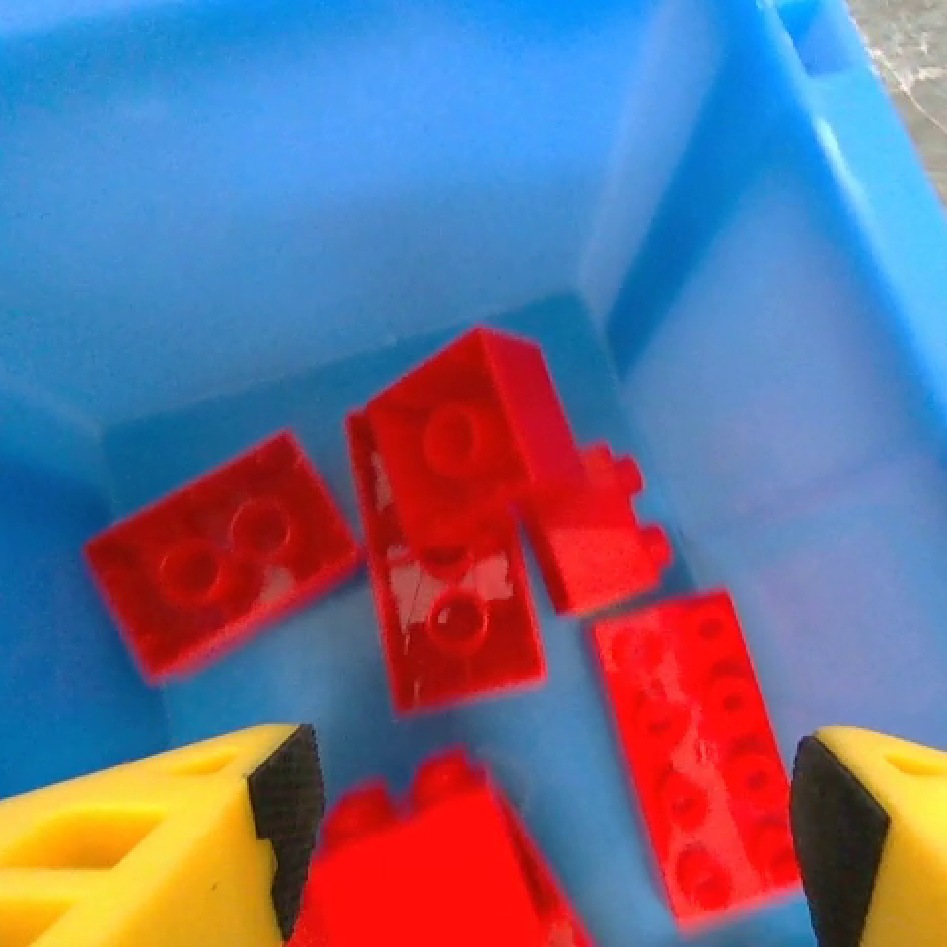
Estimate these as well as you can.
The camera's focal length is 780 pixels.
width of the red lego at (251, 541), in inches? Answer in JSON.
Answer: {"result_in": 1.3}
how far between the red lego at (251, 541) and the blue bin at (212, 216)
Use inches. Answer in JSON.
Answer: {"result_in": 2.7}
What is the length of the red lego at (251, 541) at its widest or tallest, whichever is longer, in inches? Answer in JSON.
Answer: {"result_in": 1.9}
